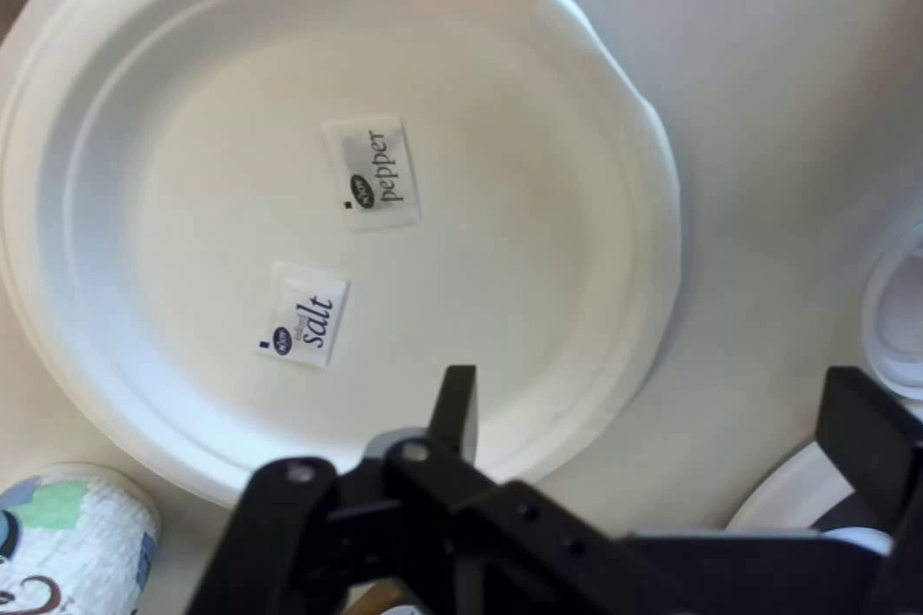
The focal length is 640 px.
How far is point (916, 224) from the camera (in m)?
0.270
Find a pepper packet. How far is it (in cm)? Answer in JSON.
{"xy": [373, 172], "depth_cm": 22.4}
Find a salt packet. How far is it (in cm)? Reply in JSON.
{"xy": [308, 321], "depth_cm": 24.4}
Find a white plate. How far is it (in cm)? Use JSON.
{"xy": [505, 262], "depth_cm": 24.6}
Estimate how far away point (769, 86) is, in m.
0.233
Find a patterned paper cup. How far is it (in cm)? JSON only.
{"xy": [68, 550], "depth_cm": 21.8}
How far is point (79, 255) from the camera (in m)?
0.214
